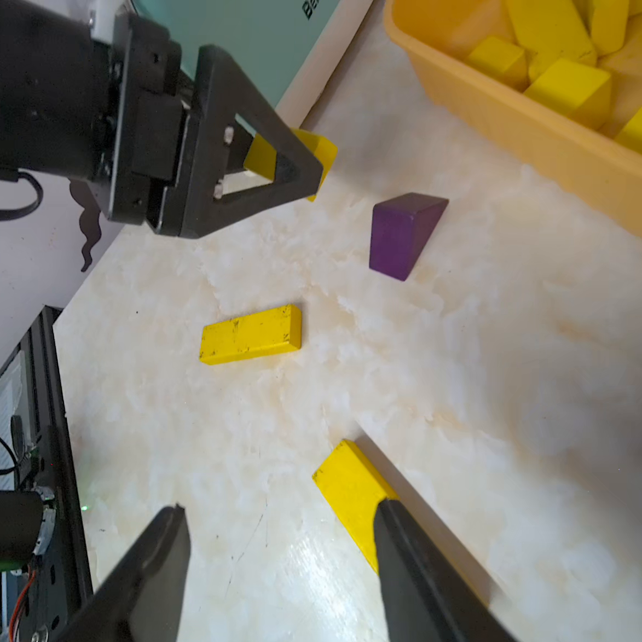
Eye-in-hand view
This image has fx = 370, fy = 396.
the yellow block located at [262, 334] real width (cm): 3.2
